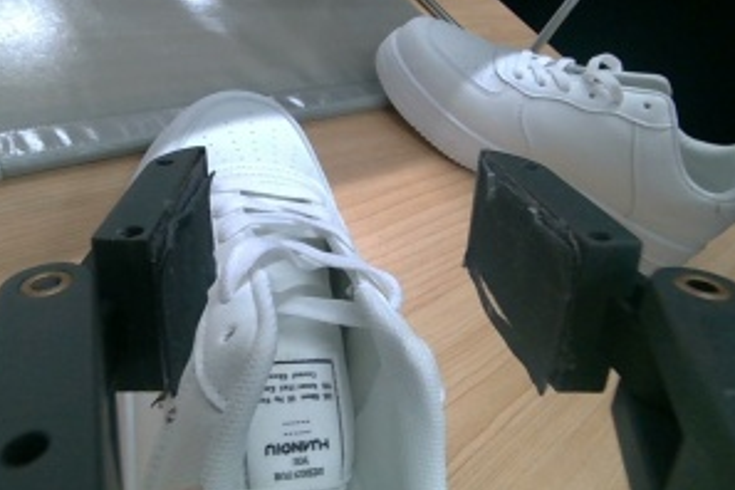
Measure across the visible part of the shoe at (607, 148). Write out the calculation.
Real size: about 25.0 cm
Edges: (402, 28), (733, 222)
Apparent size = sqrt((733 - 402)^2 + (222 - 28)^2) = 384 px
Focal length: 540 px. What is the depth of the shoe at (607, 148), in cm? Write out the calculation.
Distance from the camera = focal length * real size / apparent size = 540 * 25.0 / 384 = 35.2 cm
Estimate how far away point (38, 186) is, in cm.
26.1
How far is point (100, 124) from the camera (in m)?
0.296
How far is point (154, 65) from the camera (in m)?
0.345
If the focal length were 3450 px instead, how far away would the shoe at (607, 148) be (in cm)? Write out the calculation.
Distance from the camera = focal length * real size / apparent size = 3450 * 25.0 / 384 = 224.6 cm
